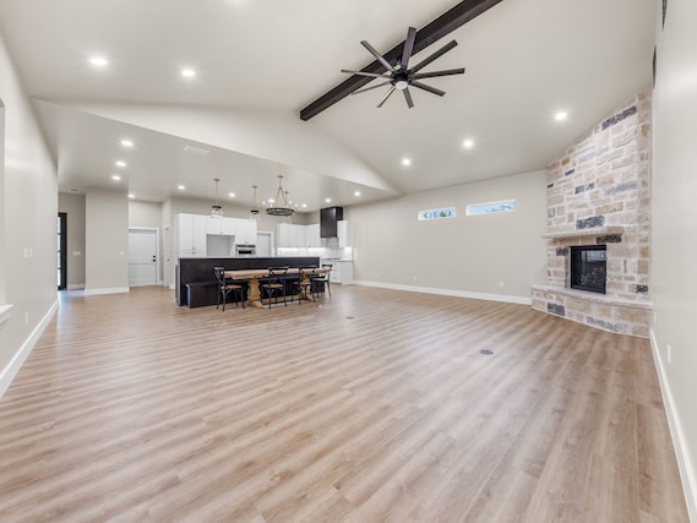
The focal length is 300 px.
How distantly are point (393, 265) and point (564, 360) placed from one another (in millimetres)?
6320

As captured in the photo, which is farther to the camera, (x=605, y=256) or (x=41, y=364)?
(x=605, y=256)

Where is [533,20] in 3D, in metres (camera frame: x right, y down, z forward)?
(2.15, -2.79, 3.36)

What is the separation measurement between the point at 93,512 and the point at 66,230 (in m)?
10.2

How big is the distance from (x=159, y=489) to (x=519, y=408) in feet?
7.49

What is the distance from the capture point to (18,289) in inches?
124

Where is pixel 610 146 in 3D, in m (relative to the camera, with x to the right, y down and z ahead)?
(4.12, -1.81, 4.51)

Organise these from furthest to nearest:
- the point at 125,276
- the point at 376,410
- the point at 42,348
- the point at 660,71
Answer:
the point at 125,276 > the point at 42,348 > the point at 660,71 > the point at 376,410

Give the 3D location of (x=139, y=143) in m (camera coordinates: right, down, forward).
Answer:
(-3.41, -1.93, 5.01)

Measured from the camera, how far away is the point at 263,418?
2.07 metres

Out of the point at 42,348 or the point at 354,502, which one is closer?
the point at 354,502

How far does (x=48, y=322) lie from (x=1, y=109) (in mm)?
3522

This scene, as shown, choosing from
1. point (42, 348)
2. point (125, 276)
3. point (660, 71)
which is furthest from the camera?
point (125, 276)

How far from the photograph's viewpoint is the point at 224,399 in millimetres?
2328

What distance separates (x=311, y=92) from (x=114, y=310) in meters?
5.44

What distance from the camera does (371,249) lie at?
997 centimetres

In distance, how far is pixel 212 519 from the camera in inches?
50.2

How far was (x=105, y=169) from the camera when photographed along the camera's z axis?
641cm

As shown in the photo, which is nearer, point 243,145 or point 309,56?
point 309,56

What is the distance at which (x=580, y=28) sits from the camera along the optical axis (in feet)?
11.0

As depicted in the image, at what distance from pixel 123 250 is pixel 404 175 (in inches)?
309

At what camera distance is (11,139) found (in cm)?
289

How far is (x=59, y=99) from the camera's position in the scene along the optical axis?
12.6ft
